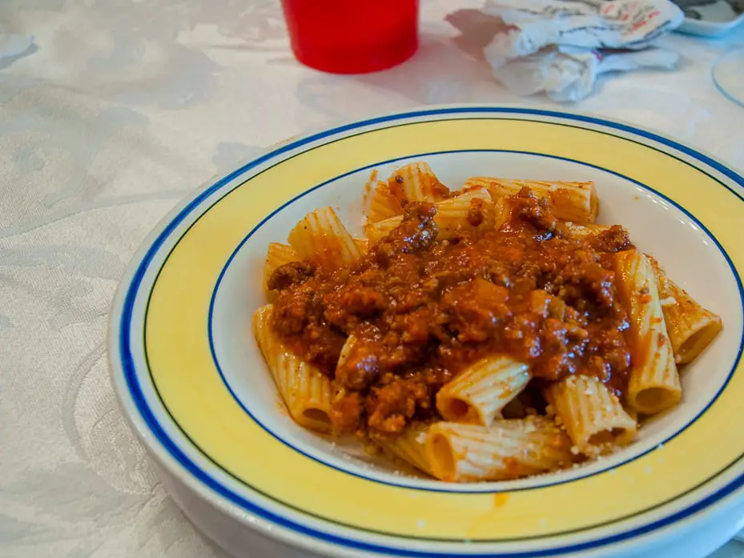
(1) what depth is the pasta tube at pixel (x=647, y=337) at
In centimeters, please. Number only.
Solution: 34.9
(2) So how far away from us is the rigatoni pasta at pixel (x=476, y=327) in this picture? In centimeters, please. Number only.
Solution: 34.3
(3) So how long's the rigatoni pasta at pixel (x=476, y=327)? In centimeters, please. Number only.
Solution: 15.5
